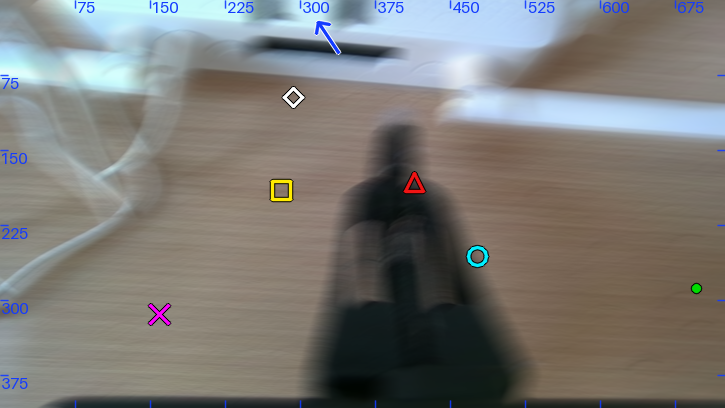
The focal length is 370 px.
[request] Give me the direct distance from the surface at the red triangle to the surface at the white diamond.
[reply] ~90 mm
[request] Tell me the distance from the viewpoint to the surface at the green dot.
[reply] ~166 mm
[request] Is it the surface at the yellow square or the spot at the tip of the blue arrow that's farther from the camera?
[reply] the surface at the yellow square
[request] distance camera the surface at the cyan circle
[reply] ~167 mm
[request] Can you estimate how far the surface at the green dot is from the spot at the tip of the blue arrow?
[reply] ~205 mm
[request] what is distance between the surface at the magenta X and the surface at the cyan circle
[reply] ~141 mm
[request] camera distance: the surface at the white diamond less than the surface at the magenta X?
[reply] no
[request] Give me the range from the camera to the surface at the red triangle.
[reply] ~123 mm
